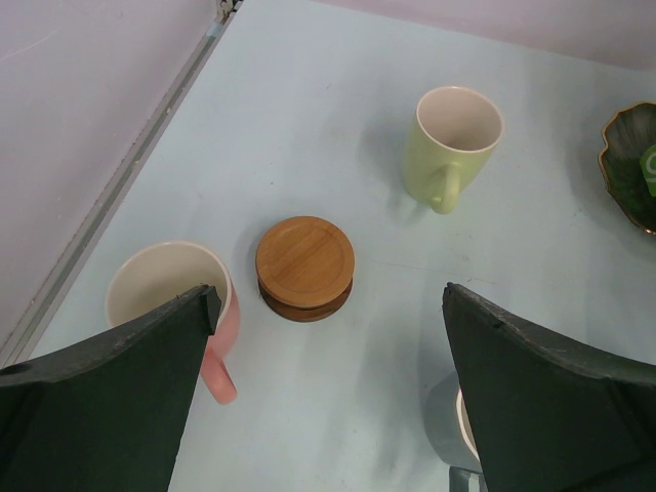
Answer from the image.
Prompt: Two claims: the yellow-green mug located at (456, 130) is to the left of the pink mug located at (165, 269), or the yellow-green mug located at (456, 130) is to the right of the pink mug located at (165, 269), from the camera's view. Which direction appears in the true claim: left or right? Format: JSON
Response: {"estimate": "right"}

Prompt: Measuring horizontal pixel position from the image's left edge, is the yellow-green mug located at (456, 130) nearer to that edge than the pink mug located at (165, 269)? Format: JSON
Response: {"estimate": "no"}

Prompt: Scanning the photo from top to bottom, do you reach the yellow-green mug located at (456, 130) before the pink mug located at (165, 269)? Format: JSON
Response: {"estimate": "yes"}

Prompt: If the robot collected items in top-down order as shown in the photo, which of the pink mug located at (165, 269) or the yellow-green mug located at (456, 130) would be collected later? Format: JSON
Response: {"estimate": "the pink mug"}

